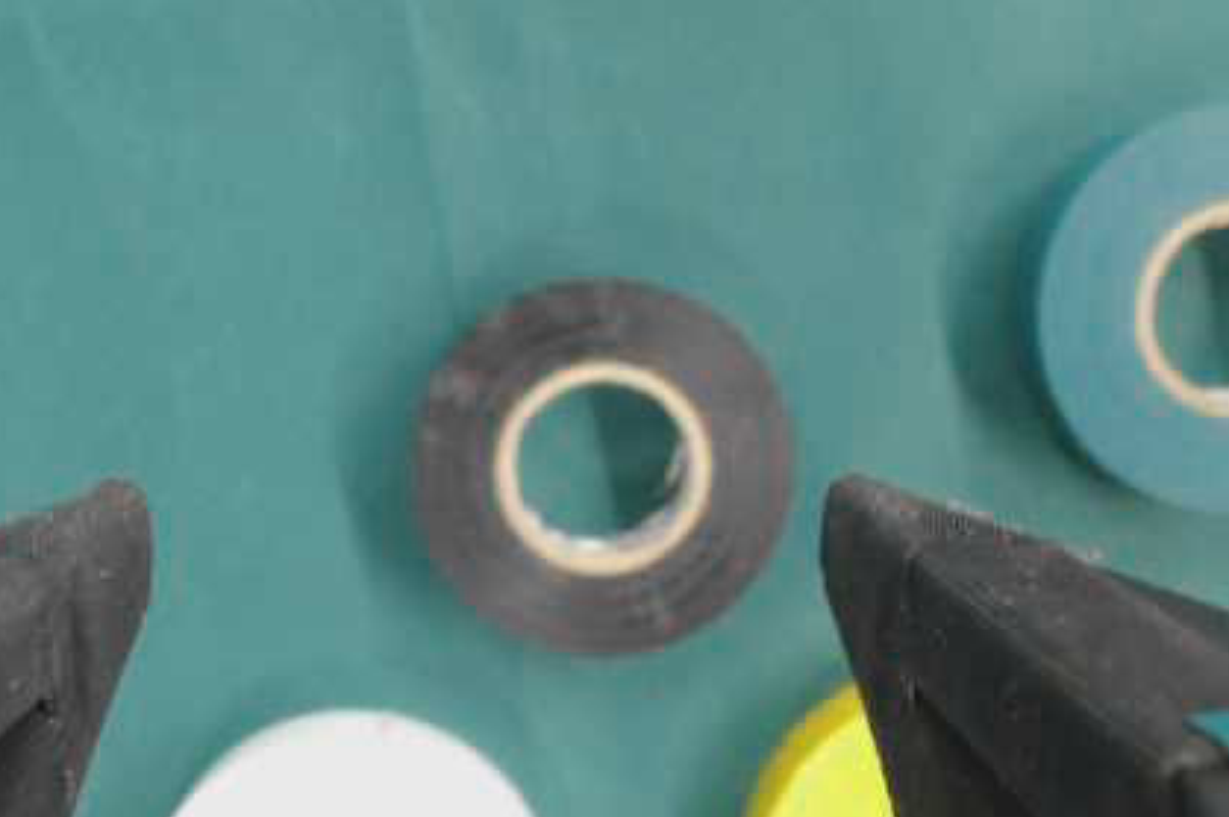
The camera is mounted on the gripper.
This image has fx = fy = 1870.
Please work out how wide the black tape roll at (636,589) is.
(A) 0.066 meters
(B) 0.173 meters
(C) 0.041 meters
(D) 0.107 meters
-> A
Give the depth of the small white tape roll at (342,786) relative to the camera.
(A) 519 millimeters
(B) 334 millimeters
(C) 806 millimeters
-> B
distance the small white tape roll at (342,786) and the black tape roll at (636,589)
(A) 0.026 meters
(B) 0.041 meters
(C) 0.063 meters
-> C
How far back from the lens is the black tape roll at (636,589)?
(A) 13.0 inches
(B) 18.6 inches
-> A
